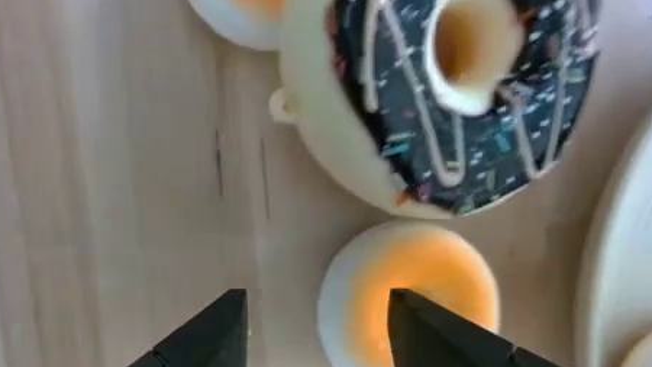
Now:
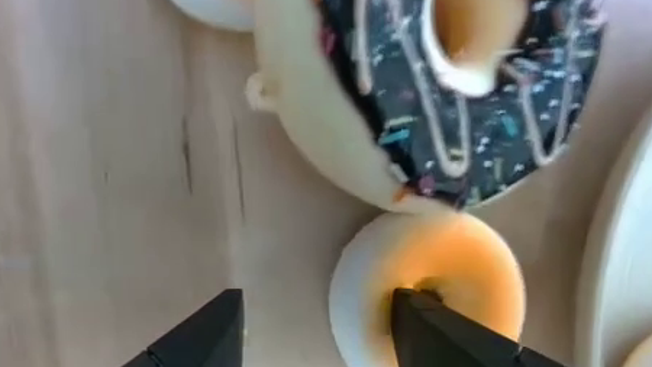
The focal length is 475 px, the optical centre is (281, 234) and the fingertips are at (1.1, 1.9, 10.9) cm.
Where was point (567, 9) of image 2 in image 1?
[559, 40]
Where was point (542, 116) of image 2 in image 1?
[534, 135]
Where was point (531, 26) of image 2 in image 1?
[525, 54]
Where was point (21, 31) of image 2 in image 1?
[73, 42]
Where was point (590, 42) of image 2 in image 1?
[581, 69]
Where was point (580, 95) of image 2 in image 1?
[571, 115]
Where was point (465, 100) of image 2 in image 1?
[462, 119]
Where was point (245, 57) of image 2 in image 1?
[271, 74]
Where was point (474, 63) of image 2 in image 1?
[472, 86]
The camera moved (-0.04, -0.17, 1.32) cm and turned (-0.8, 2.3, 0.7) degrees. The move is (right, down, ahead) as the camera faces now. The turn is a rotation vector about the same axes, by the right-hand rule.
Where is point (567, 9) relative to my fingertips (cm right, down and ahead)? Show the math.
Match in image 1: (559, 40)
Lens distortion: small
Without the rotation = (559, 40) rotated by (0.8, -2.3, -0.7) degrees = (533, 33)
Disparity in x = 533 − 567 = -34 px
Pixels from centre = 533 − 281 = 252 px
Depth = (focal length × move right − pixels from centre × move ahead) ÷ disparity = (475 × (-0.04) − 252 × 1.32) ÷ (-34) = (-19 − 332.64) ÷ (-34) = -351.64 ÷ (-34) = 10.3 cm
Right of the camera ≈ 6.3 cm
Down from the camera ≈ -5.0 cm
From the fingertips = (right, down, depth) − fingertips = (6.3, -5.0, 10.3) − (1.1, 1.9, 10.9) = (5.2, -6.9, -0.6) cm
Between the fingers? no
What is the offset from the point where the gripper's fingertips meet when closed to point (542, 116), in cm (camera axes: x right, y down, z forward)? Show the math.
Match in image 1: (534, 135)
Lens distortion: small
Without the rotation = (534, 135) rotated by (0.8, -2.3, -0.7) degrees = (510, 127)
Disparity in x = 510 − 542 = -32 px
Pixels from centre = 510 − 281 = 229 px
Depth = (focal length × move right − pixels from centre × move ahead) ÷ disparity = (475 × (-0.04) − 229 × 1.32) ÷ (-32) = (-19 − 302.28) ÷ (-32) = -321.28 ÷ (-32) = 10.0 cm
Right of the camera = (x − centre x) × depth ÷ focal length = (542 − 281) × 10.0 ÷ 475 = 5.5 cm
Down from the camera = (y − centre y) × depth ÷ focal length = (116 − 234) × 10.0 ÷ 475 = -2.5 cm
From the fingertips = (right, down, depth) − fingertips = (5.5, -2.5, 10.0) − (1.1, 1.9, 10.9) = (4.4, -4.4, -0.9) cm
Between the fingers? no
